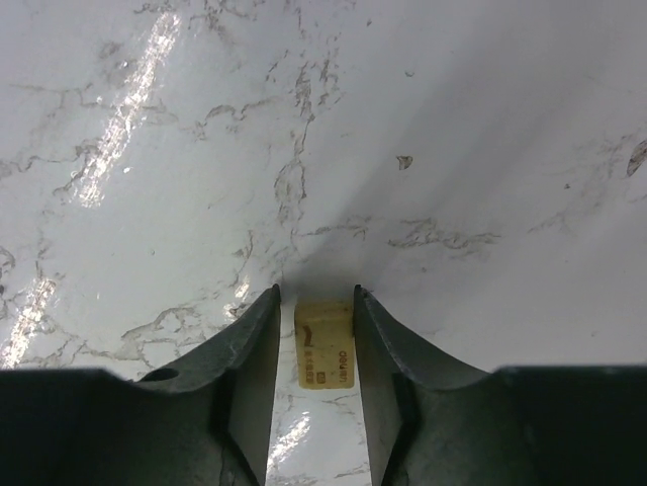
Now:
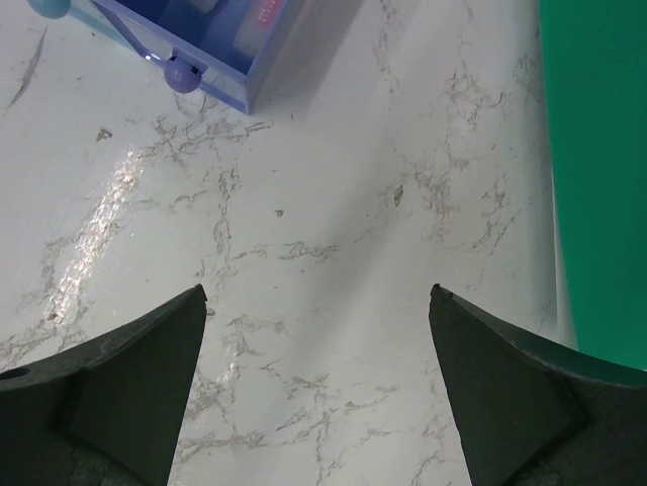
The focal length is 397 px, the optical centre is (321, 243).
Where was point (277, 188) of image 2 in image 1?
[409, 113]
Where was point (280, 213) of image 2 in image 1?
[405, 162]
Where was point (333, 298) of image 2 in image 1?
[464, 318]
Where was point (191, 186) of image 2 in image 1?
[241, 89]
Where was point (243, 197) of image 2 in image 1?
[339, 123]
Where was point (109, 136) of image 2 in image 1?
out of view
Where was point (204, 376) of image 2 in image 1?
hidden
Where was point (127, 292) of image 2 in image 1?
[120, 267]
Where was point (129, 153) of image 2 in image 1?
[120, 1]
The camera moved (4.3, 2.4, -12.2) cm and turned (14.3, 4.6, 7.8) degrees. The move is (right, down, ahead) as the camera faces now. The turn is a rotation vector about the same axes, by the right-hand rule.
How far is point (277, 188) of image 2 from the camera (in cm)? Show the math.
Match in image 1: (409, 113)
Lens distortion: small
With the camera's turn undone = (409, 113) rotated by (-14.3, -4.6, -7.8) degrees = (362, 209)
Disparity in x = 362 − 277 = 85 px
Pixels from centre = 362 − 321 = 41 px
Depth = (focal length × move right − pixels from centre × move ahead) / disparity = (397 × 4.3 − 41 × (-12.2)) / 85 = (1707.1 − (-500.2)) / 85 = 2207.3 / 85 = 26.0 cm
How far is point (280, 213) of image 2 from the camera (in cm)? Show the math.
Match in image 1: (405, 162)
Lens distortion: small
With the camera's turn undone = (405, 162) rotated by (-14.3, -4.6, -7.8) degrees = (366, 254)
Disparity in x = 366 − 280 = 86 px
Pixels from centre = 366 − 321 = 45 px
Depth = (focal length × move right − pixels from centre × move ahead) / disparity = (397 × 4.3 − 45 × (-12.2)) / 86 = (1707.1 − (-549)) / 86 = 2256.1 / 86 = 26.2 cm
